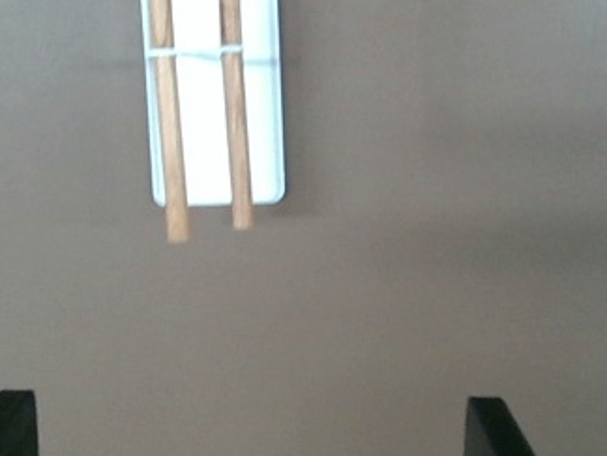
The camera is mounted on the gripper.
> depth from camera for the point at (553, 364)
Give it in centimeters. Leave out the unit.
61.7
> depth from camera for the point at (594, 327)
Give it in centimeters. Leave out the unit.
61.0
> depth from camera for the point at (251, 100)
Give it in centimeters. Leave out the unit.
56.5
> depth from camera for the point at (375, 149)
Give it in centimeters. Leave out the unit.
58.0
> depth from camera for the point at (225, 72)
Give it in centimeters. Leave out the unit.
47.1
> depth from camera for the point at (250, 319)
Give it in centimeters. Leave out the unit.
61.3
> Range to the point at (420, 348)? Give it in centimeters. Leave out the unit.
61.6
